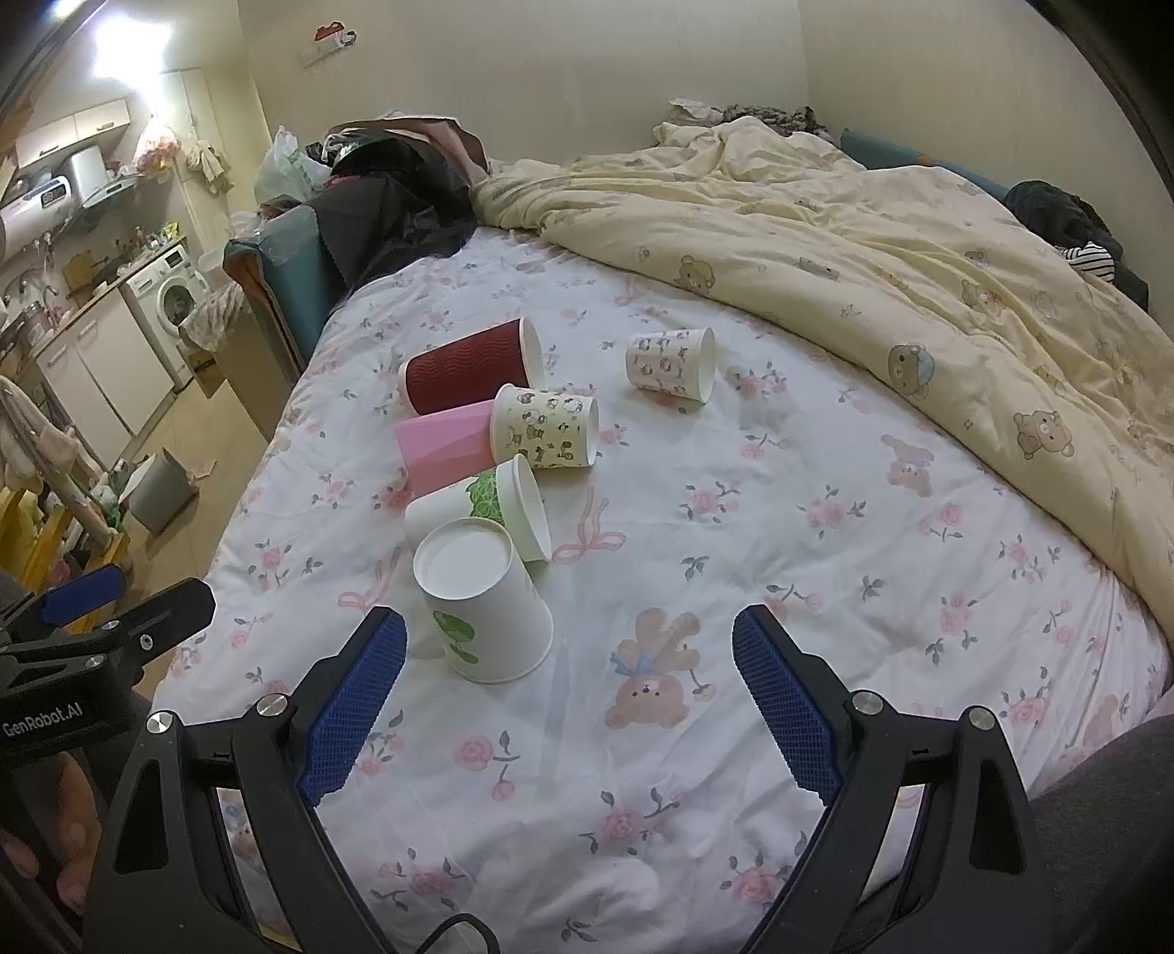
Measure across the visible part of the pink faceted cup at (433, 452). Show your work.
Real size ≈ 6.7 cm
Edges: (403, 460), (489, 438)
Size in the image = sqrt((489 - 403)^2 + (460 - 438)^2) = 89 px
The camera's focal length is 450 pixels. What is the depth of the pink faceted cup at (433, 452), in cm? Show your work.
Depth = focal length * real size / size in the image = 450 * 6.7 / 89 = 33.9 cm
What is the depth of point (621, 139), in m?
1.204
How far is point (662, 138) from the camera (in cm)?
102.3
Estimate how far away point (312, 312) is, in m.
0.574
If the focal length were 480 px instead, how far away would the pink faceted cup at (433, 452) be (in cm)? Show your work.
Depth = focal length * real size / size in the image = 480 * 6.7 / 89 = 36.1 cm
